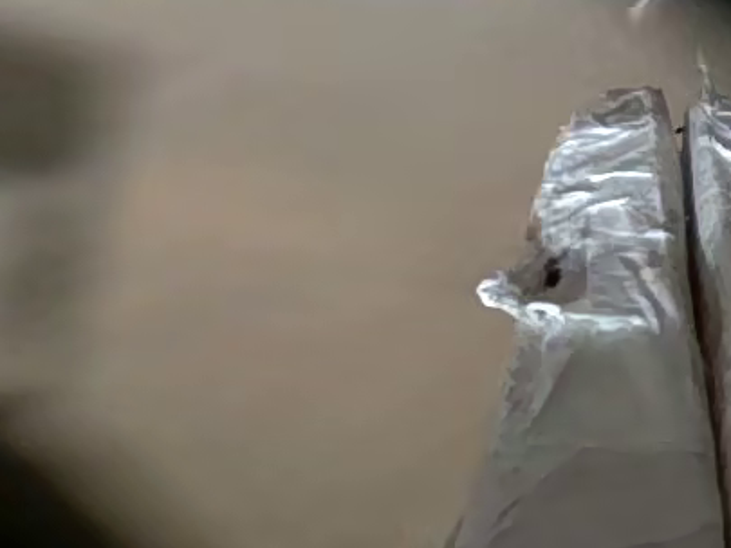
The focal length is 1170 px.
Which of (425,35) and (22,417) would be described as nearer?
(425,35)

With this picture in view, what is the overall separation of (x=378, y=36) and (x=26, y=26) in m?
0.163

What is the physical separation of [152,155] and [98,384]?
146mm

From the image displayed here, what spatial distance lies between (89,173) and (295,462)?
18.7 centimetres

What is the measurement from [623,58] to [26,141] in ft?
0.946

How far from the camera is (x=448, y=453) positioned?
24.44 inches

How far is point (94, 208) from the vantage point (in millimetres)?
597

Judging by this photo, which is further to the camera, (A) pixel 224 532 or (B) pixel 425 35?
(A) pixel 224 532

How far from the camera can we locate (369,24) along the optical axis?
1.684 ft

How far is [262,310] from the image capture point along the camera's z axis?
1.983ft

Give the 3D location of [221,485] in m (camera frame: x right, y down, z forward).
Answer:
(-0.076, 0.116, 0.672)

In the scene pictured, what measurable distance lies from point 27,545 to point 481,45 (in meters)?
0.378

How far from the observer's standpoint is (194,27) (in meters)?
0.535

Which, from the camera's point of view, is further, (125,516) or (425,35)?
(125,516)

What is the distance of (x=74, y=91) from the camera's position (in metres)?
0.567

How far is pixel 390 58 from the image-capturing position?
0.518m

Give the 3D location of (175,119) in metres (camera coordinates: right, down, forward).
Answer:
(-0.086, -0.072, 0.561)

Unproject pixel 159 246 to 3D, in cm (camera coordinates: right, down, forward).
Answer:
(-9.8, -1.5, 59.9)

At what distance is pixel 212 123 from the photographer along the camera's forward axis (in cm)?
55.7

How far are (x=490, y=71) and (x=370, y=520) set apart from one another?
274mm

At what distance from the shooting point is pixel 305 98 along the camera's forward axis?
1.767 ft
